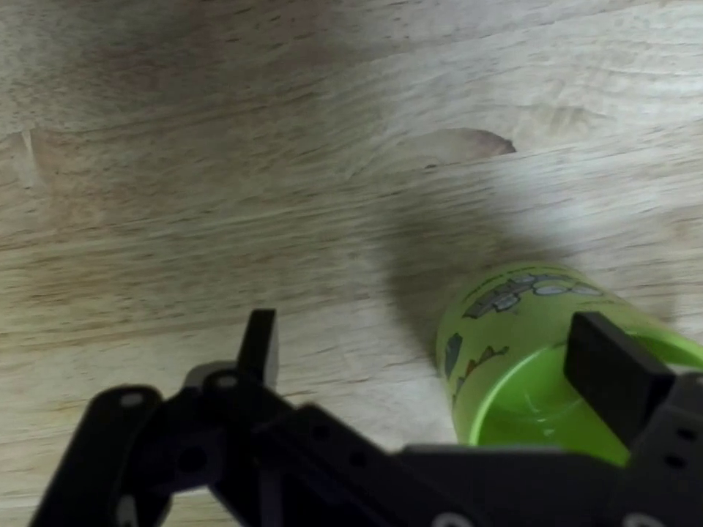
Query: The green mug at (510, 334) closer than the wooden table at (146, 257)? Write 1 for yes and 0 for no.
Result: 1
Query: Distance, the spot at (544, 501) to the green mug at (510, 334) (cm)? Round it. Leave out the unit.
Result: 10
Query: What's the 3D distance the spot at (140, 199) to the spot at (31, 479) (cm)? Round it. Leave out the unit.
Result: 17
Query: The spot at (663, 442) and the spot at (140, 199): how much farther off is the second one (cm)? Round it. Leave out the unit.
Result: 16
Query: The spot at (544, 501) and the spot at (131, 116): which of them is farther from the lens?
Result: spot at (131, 116)
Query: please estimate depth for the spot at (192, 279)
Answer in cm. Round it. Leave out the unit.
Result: 26
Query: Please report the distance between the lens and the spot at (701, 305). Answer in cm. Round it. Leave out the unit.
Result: 26
